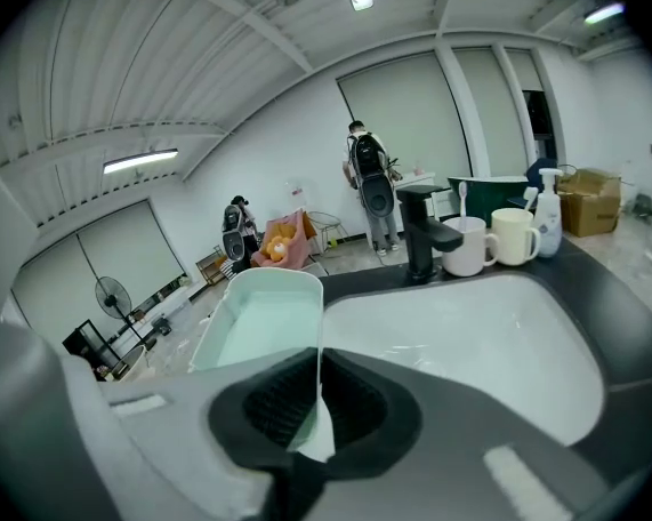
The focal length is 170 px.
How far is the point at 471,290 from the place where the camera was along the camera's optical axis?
0.265 meters

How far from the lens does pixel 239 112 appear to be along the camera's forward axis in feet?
7.354

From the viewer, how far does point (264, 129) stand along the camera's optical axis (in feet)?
8.152

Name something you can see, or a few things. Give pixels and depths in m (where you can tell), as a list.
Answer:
- white sink [491, 338]
- pale green rectangular tray [254, 318]
- black faucet [421, 233]: 0.249 m
- spray bottle [547, 213]

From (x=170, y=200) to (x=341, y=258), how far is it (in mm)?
4137

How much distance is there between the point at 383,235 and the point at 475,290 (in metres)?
1.878

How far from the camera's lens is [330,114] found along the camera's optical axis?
216.6 cm

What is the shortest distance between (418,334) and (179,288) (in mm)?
4584

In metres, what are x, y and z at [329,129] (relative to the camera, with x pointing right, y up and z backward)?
(0.060, 1.998, -2.277)

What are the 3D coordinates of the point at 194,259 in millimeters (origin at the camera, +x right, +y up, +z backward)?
(-3178, 26, -3568)

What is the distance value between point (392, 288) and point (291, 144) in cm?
300.8

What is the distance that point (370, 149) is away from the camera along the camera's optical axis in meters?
1.584

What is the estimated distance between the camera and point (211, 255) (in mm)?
3839

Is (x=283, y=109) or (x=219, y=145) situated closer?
(x=283, y=109)

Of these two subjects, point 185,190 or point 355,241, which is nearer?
point 355,241

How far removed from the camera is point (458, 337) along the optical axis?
0.876ft

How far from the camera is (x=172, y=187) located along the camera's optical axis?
3116 mm

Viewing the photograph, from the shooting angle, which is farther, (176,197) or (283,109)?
(176,197)
